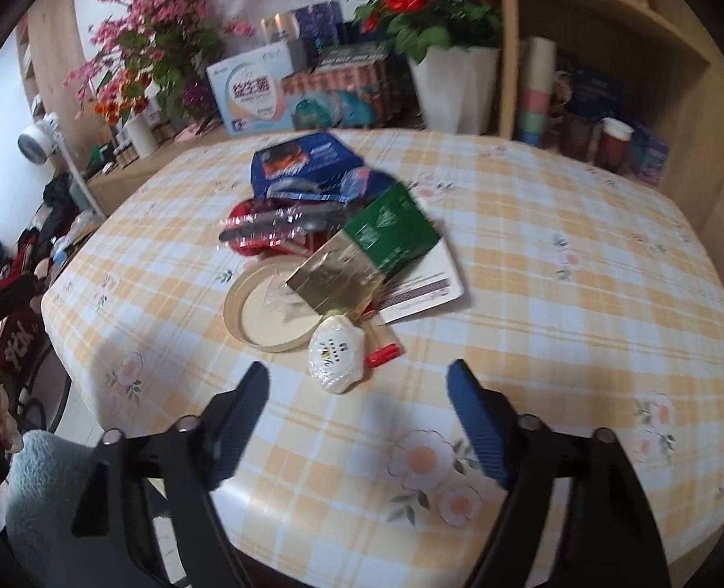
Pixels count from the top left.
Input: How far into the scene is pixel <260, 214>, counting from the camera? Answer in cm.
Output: approx. 22.1 centimeters
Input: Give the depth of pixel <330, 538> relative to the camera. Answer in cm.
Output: approx. 12.4 centimeters
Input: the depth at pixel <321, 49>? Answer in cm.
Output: approx. 52.6 centimeters
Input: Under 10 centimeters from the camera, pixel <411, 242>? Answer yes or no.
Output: no
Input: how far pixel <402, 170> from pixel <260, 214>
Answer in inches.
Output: approx. 8.5 inches
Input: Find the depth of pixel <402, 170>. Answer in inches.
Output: approx. 14.1 inches
